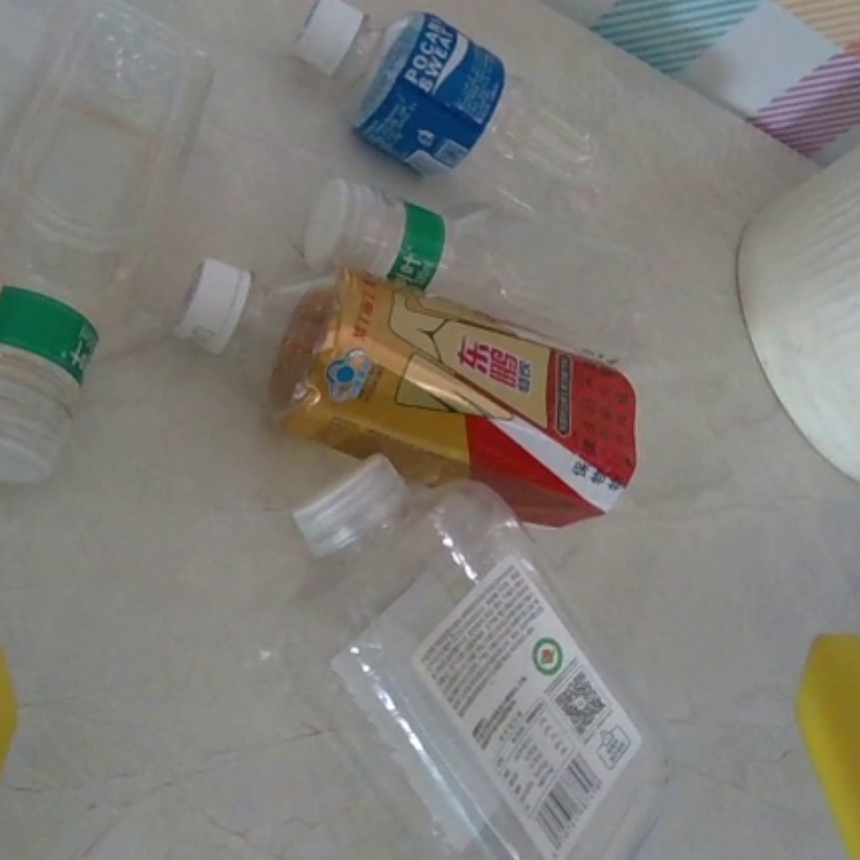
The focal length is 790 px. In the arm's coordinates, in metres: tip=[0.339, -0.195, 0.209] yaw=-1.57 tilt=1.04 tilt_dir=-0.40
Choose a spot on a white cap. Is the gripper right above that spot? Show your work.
White cap: pixel (331, 29)
Going straight down, the gripper lands at: (54, 737)
Offset right in the picture: about 0.053 m
Offset up in the picture: about 0.283 m
Picture right, in the arm's axes = (cos(yaw), sin(yaw)) = (cos(-1.57), sin(-1.57)) = (0.001, -1.000)
Picture up, in the arm's axes = (-sin(yaw), cos(yaw)) = (1.000, 0.001)
Move = offset right * picture right + offset up * picture up = 0.053 * (0.001, -1.000) + 0.283 * (1.000, 0.001) = (0.283, -0.053) m
Target = tip + move = (0.339, -0.195) + (0.283, -0.053) = (0.622, -0.248) m
Distance to move = sqrt(0.283^2 + (-0.053)^2) = 0.288 m
Lined up (within 0.02 m)? 0.288 >= 0.02, so no
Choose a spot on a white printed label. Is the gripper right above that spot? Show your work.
White printed label: pixel (554, 738)
Going straight down, the gripper lands at: (54, 737)
Offset right in the picture: about 0.150 m
Offset up in the picture: about 0.001 m
Picture right, in the arm's axes = (cos(yaw), sin(yaw)) = (cos(-1.57), sin(-1.57)) = (0.001, -1.000)
Picture up, in the arm's axes = (-sin(yaw), cos(yaw)) = (1.000, 0.001)
Move = offset right * picture right + offset up * picture up = 0.150 * (0.001, -1.000) + 0.001 * (1.000, 0.001) = (0.001, -0.150) m
Target = tip + move = (0.339, -0.195) + (0.001, -0.150) = (0.340, -0.345) m
Distance to move = sqrt(0.001^2 + (-0.150)^2) = 0.150 m
Lined up (within 0.02 m)? 0.150 >= 0.02, so no
